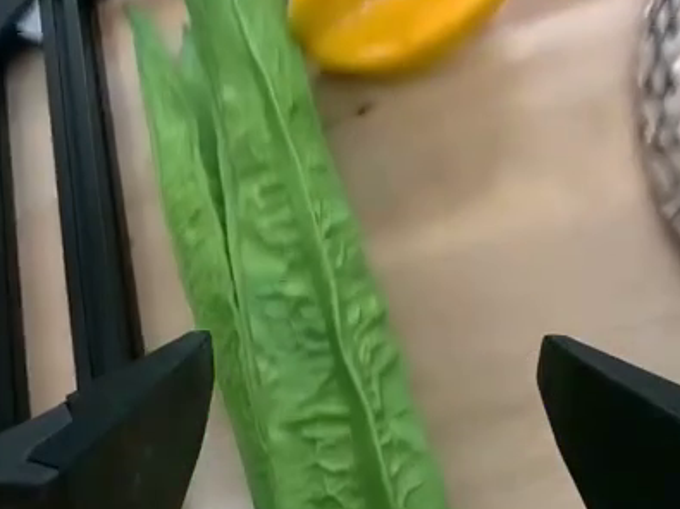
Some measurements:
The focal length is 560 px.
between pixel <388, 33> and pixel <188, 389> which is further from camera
pixel <388, 33>
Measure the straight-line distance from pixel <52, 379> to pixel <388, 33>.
19.9 cm
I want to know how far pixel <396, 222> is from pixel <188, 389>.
15.6 cm
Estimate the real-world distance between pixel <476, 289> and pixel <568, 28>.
12.7 cm
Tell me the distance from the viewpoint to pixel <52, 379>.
23.2 cm
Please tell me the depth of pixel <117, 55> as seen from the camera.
27.7 cm
